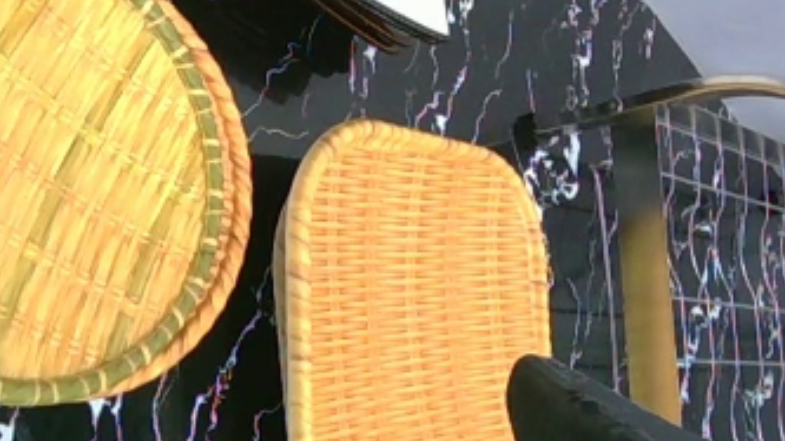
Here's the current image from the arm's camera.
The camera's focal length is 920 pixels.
Left or right: which way must the jaws travel to line up with the round woven plate near x=5, y=135? Left
I need the approach-axis distance from the fingertips to the round woven plate near x=5, y=135. Report lengths in mm. Approximately 166 mm
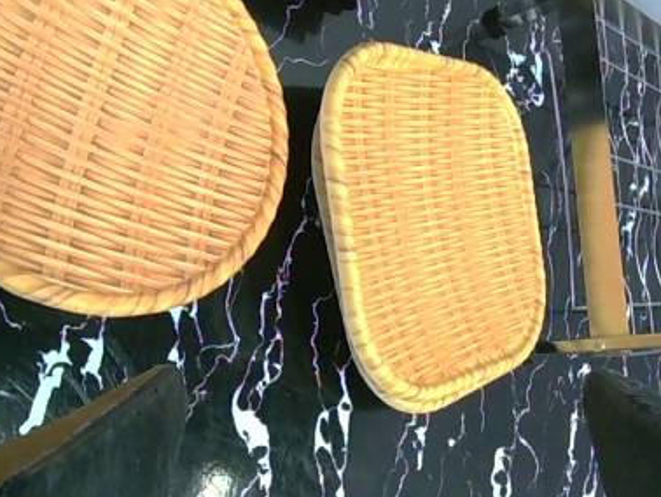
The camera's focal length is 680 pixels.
Left or right: which way must the jaws travel to line up with the round woven plate near x=63, y=93? Left
I need the approach-axis distance from the fingertips to the round woven plate near x=63, y=93. Report lengths in mm. Approximately 145 mm
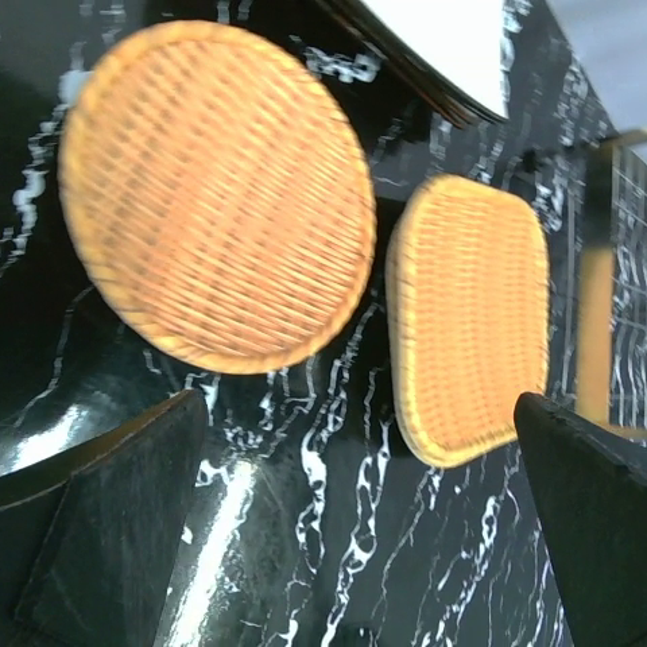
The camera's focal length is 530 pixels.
Left or right: which way must the jaws travel to line up with the woven plate near x=217, y=198? Left
I need the approach-axis distance from the fingertips to the woven plate near x=217, y=198. Report lengths in mm. Approximately 147 mm
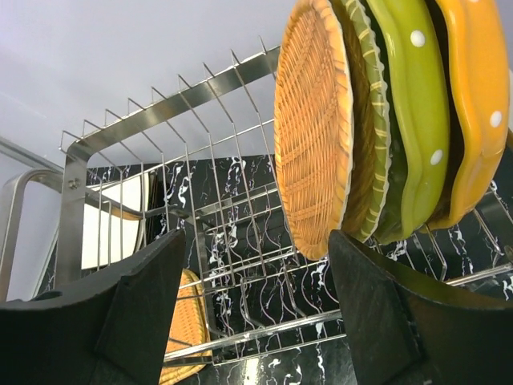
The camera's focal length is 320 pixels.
Left or right: which way must the jaws travel to line up with the round woven plate near x=314, y=92? Right
I need the approach-axis distance from the fingertips to the round woven plate near x=314, y=92. Report lengths in mm. Approximately 124 mm
